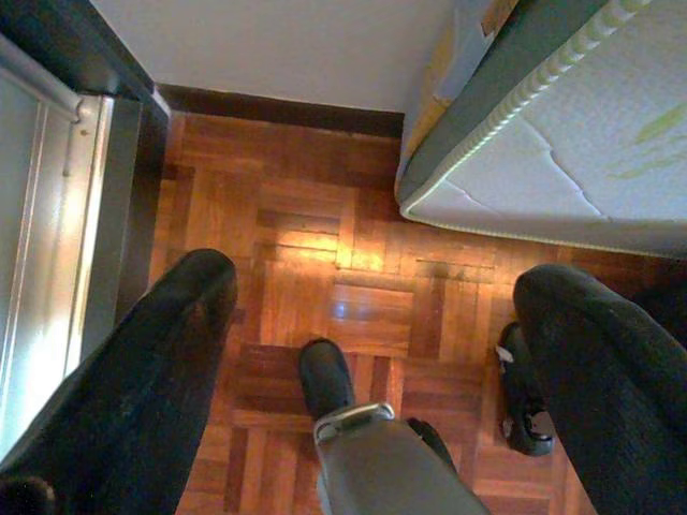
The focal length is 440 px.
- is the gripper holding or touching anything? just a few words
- no, nothing
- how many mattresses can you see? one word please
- one
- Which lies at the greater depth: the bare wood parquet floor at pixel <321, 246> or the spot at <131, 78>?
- That would be the bare wood parquet floor at pixel <321, 246>.
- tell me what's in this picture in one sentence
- a view down onto a reddish-brown parquet floor, with a pale padded mattress against the wall, a metal-edged panel on the left, some black footwear-like items on the floor and dark gripper fingers at the sides.
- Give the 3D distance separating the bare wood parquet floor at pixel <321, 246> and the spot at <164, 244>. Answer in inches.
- It comes to 9 inches.
